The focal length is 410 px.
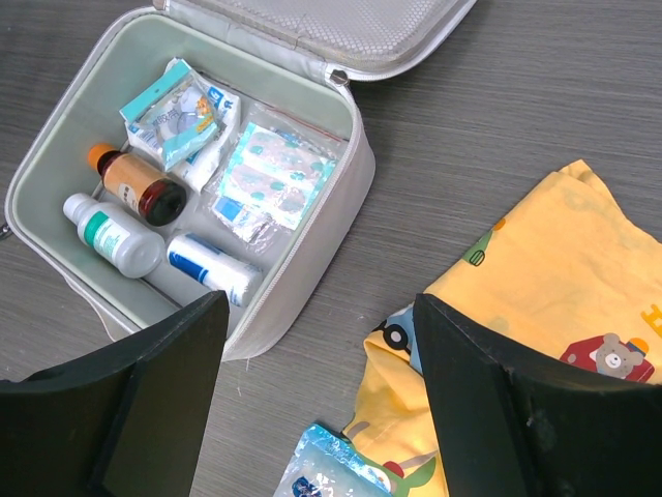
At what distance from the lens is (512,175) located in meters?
0.327

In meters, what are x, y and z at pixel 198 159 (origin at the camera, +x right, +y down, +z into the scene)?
(-0.118, -0.086, 0.374)

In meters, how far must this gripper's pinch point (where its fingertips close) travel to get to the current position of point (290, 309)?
0.171

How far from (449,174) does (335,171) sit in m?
0.114

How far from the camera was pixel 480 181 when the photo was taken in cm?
33.3

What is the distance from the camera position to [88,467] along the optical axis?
6.7cm

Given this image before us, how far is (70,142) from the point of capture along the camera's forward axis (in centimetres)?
36.4

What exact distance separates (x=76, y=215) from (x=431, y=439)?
354 millimetres

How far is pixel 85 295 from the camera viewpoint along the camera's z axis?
0.313 m

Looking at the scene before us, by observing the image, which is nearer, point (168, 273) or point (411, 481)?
point (411, 481)

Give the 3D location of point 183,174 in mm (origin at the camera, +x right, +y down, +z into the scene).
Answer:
(-132, -73, 376)

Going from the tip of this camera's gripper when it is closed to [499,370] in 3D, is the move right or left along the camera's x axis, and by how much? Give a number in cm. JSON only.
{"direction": "right", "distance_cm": 3.6}

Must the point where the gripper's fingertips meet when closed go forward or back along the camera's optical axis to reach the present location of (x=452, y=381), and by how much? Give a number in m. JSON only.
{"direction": "back", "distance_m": 0.043}

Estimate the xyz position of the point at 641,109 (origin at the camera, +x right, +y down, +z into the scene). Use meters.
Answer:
(0.247, -0.112, 0.314)

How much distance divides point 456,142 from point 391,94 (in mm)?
75

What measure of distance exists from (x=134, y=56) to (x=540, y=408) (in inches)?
16.81

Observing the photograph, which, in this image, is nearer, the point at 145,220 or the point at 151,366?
the point at 151,366

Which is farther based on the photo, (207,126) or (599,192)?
(207,126)

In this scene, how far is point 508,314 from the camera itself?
0.293 metres

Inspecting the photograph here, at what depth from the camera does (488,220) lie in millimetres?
325

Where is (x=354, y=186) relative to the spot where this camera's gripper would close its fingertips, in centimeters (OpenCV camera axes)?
(2.4, -6.8, 15.9)

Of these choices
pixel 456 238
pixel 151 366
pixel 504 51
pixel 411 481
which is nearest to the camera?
pixel 151 366

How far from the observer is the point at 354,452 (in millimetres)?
307

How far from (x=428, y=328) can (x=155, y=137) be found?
0.342 metres

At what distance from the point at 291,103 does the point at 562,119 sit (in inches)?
8.82

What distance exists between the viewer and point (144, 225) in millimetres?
381

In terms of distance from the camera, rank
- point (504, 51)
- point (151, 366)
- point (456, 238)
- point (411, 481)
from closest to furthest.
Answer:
point (151, 366)
point (411, 481)
point (456, 238)
point (504, 51)
